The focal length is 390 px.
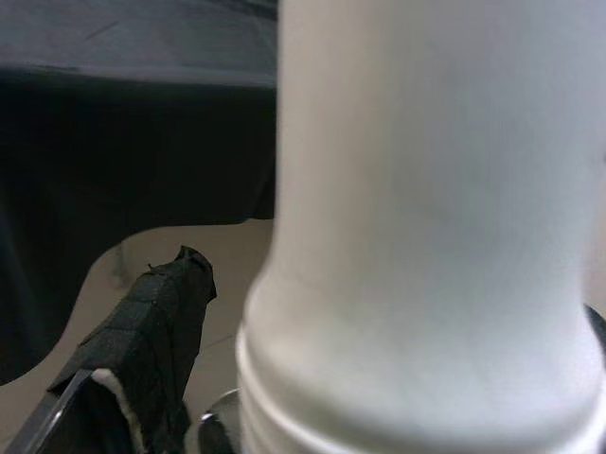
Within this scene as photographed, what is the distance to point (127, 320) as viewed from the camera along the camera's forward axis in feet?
0.20

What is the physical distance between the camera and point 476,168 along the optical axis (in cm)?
6.4

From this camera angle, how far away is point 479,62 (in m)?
0.06

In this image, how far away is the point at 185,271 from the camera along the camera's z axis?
7.7cm

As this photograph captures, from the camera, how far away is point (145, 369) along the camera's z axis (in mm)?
66

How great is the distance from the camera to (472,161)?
0.06m

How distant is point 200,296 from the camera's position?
0.09m

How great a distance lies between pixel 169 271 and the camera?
7.6cm
